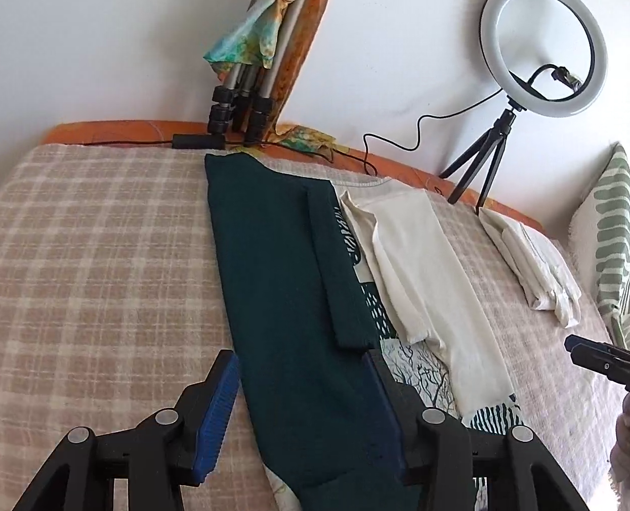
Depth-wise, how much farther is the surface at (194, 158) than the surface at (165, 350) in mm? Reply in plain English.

The surface at (194, 158) sits 149 mm further back.

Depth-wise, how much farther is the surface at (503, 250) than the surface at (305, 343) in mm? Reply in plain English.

The surface at (503, 250) sits 225 mm further back.

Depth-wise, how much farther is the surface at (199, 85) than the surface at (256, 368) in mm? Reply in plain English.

The surface at (199, 85) sits 166 mm further back.

